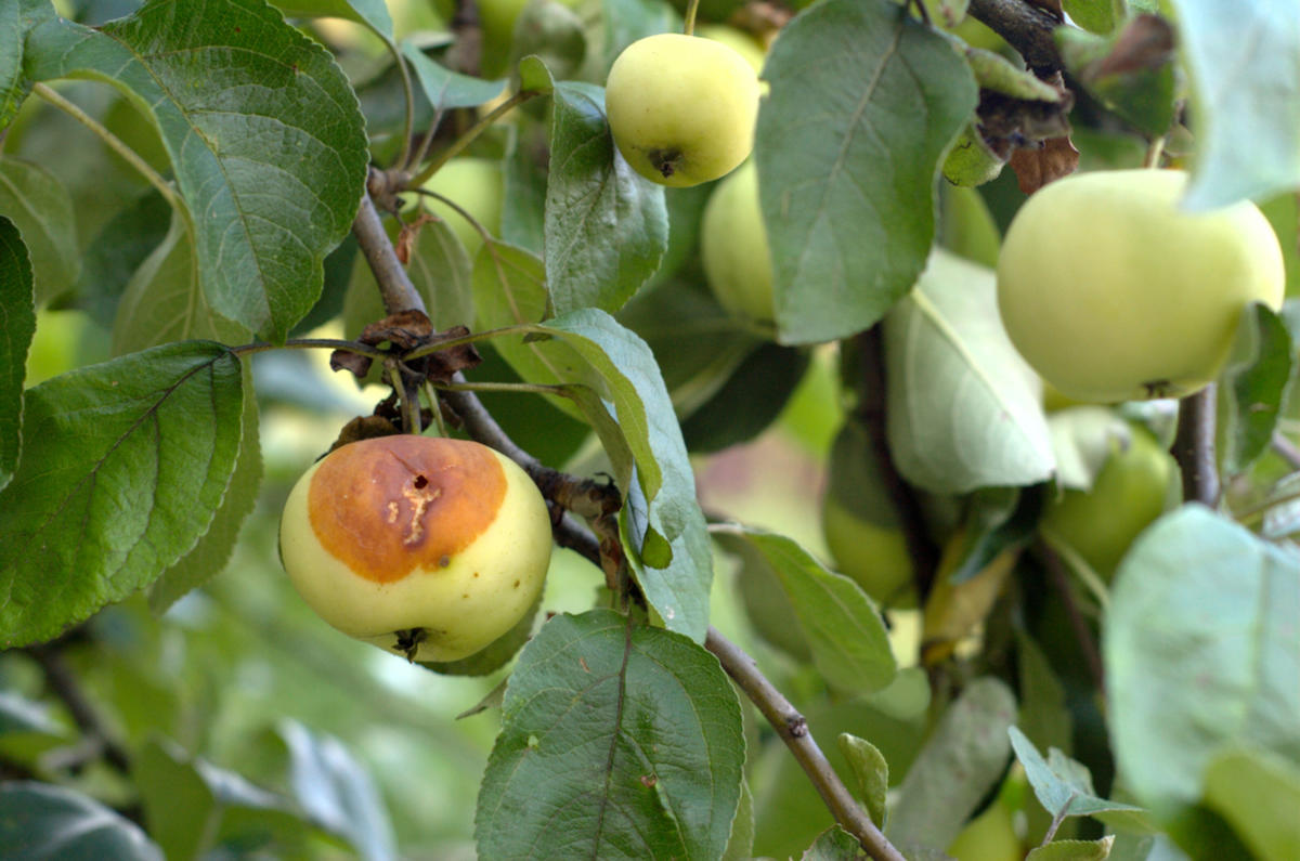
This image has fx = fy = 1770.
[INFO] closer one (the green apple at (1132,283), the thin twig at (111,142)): The green apple.
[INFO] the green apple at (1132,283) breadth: 5.8 cm.
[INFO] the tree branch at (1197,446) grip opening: 1.1 cm.
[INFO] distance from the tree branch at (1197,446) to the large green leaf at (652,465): 17.1 cm.
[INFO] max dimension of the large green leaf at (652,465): 7.4 cm.
